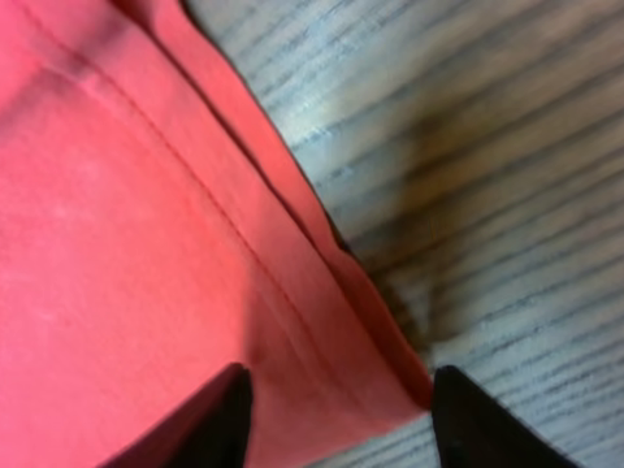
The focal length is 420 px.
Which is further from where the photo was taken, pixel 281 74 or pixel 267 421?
pixel 267 421

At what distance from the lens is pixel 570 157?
8.9 centimetres

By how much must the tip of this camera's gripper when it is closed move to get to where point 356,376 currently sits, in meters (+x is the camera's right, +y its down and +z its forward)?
(0.005, 0.002, 0.013)

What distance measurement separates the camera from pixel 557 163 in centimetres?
9.0

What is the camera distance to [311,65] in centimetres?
9.4

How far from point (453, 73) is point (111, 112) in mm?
76

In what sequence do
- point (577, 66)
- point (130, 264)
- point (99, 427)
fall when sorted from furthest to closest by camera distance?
point (99, 427) > point (130, 264) > point (577, 66)

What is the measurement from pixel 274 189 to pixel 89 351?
7.3 centimetres

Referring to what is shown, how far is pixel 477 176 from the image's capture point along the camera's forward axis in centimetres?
9.4

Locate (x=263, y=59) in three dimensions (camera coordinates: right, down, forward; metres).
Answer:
(-0.011, -0.039, 0.096)

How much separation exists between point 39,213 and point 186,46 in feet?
0.184

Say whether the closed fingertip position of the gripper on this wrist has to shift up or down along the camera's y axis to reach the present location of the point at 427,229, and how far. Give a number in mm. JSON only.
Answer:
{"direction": "up", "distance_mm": 36}

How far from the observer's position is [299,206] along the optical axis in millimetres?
100

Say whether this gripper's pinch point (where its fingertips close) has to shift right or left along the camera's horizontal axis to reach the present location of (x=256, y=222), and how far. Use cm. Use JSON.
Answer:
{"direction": "left", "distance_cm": 1.9}

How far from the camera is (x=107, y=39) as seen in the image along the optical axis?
9.3 cm

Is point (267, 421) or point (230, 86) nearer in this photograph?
point (230, 86)

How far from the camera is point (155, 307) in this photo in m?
0.113

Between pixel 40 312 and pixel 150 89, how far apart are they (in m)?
0.072

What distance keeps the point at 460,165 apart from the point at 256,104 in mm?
49

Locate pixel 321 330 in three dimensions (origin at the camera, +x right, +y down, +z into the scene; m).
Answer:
(0.003, 0.024, 0.105)

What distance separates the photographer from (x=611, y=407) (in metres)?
0.103

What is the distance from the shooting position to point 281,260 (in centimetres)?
10.1

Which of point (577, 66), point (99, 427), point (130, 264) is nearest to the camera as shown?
point (577, 66)

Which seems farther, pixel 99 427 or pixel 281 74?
pixel 99 427

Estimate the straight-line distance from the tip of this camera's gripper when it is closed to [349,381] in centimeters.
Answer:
1.4

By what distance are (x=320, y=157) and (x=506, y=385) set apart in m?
0.076

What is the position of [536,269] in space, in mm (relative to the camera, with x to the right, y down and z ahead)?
(54, 9, 97)
